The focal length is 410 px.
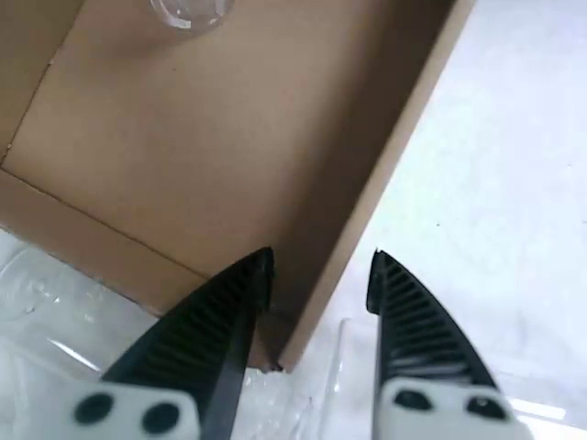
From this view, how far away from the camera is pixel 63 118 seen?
0.597 ft

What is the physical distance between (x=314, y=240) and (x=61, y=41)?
145mm

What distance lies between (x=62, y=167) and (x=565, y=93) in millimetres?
208

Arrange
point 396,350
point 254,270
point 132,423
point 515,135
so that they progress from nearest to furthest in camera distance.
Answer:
point 132,423 < point 396,350 < point 254,270 < point 515,135

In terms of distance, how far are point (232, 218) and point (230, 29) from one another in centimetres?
8.3

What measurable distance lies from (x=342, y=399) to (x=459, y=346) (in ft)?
0.230

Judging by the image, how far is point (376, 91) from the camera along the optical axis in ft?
0.556

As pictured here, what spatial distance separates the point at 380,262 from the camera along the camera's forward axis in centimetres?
12.5

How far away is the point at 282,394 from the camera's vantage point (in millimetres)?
153

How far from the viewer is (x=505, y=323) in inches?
5.90

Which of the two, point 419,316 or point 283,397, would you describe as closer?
point 419,316

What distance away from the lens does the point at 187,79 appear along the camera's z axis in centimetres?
17.9

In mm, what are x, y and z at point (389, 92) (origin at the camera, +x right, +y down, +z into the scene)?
(36, -52, 168)

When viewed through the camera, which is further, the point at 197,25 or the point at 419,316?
the point at 197,25

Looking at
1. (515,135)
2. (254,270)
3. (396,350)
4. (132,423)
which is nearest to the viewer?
(132,423)

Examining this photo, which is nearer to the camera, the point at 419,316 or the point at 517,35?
the point at 419,316

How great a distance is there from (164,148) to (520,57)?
0.150 metres

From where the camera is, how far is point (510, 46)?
0.551 ft

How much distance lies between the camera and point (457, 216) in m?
0.158

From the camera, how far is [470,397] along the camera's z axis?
0.262ft

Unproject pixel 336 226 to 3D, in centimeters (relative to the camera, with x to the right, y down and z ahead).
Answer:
(1.3, 0.3, 16.1)

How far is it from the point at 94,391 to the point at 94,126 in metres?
0.136

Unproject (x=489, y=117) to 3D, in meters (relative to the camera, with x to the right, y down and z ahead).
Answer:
(0.074, -0.041, 0.164)
